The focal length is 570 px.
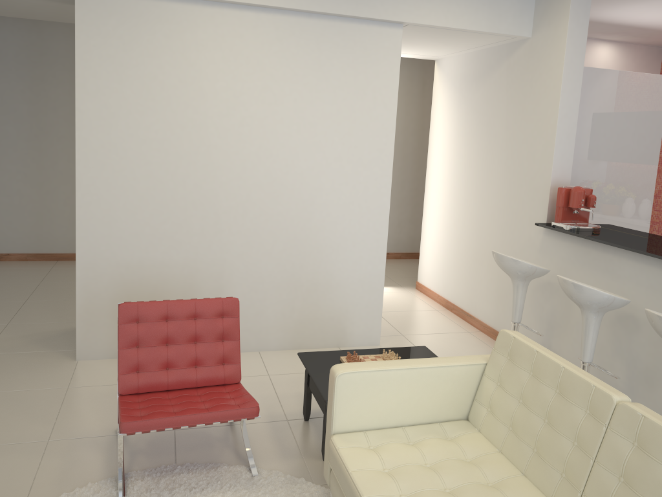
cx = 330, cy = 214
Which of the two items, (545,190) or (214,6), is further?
(545,190)

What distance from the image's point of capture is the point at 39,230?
735cm

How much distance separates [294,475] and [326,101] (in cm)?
279

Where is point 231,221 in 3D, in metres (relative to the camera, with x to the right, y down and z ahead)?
(-0.79, 0.06, 4.56)

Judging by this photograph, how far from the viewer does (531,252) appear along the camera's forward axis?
16.1ft

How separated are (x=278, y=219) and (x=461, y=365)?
2235 millimetres

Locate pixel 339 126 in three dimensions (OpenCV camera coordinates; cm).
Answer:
(7, -72, 469)

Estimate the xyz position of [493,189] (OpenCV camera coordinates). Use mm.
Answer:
(1558, -243, 5485)

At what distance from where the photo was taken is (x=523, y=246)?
5.02 m

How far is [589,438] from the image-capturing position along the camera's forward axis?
7.14 ft

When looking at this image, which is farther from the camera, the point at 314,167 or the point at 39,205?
the point at 39,205

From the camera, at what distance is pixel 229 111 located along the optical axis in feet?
14.6

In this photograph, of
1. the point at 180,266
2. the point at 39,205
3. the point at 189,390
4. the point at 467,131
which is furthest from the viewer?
the point at 39,205

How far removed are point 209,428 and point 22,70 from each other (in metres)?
5.58

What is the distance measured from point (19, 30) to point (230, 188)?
4.36 meters

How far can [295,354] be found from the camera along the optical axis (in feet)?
15.7

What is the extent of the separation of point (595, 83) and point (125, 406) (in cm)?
436

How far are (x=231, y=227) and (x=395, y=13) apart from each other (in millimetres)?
2161

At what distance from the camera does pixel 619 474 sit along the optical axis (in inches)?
80.0

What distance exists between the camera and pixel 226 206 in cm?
453

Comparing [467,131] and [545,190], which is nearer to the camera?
[545,190]

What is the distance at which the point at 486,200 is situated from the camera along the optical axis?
5604 millimetres

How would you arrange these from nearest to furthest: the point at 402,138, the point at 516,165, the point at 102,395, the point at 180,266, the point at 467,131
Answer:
the point at 102,395, the point at 180,266, the point at 516,165, the point at 467,131, the point at 402,138
